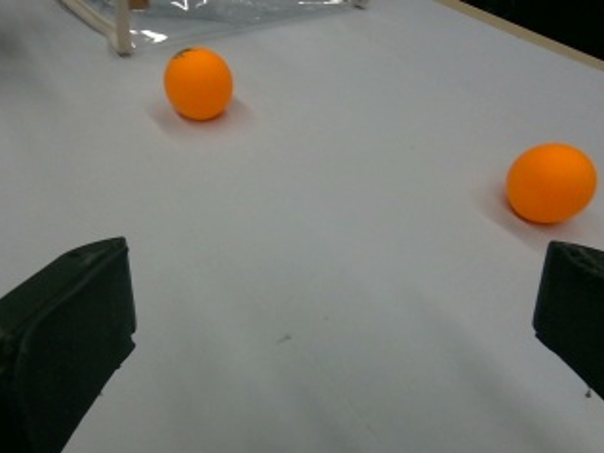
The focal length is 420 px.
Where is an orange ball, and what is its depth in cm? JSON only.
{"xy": [553, 174], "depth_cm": 19.6}
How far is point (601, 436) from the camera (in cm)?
14.6
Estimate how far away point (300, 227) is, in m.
0.201
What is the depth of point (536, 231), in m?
0.215
